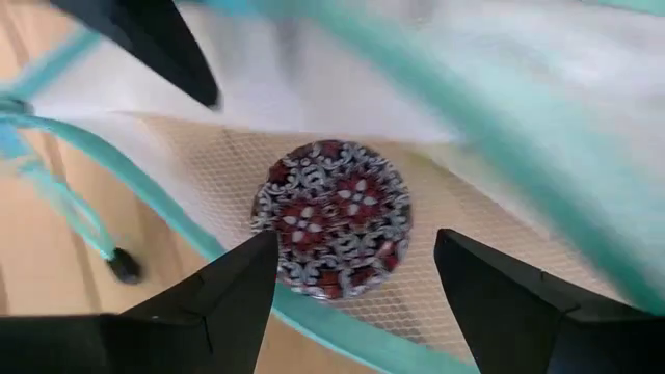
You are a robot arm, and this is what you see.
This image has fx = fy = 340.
Q1. Quick one: depth of the round red-patterned disc seen at (331, 217)?
1. 4.1 cm 2. 12.5 cm 3. 8.6 cm 4. 6.0 cm
A1. 2. 12.5 cm

Q2. teleop check: sideways distance from claw to the round red-patterned disc seen at (331, 217)?
A2. Left: 1.1 cm.

